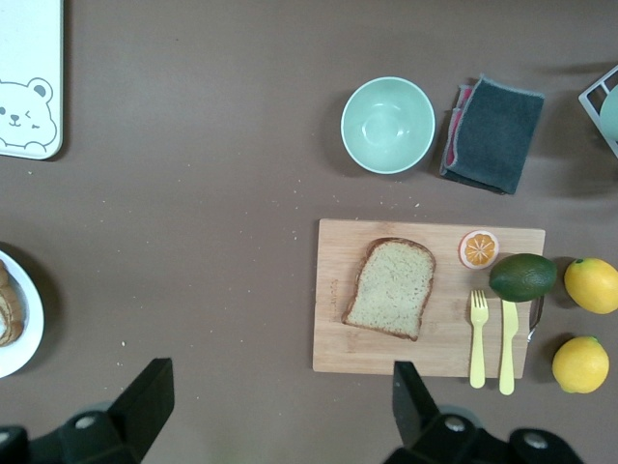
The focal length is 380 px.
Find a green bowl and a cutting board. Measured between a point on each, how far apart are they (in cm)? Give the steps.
Green bowl: at (389, 118), depth ≈ 50.8 cm
Cutting board: at (344, 348), depth ≈ 57.3 cm
Gap across the image ≈ 33.8 cm
Depth gap = 57.3 - 50.8 = 6.5 cm
Distance = sqrt(gap across the image^2 + depth gap^2) = sqrt(33.8^2 + 6.5^2) = 34.4 cm
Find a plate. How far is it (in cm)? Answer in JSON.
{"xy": [15, 353], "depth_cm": 56.1}
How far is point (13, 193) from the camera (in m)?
0.547
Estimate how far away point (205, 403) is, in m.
0.605
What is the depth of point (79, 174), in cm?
54.1
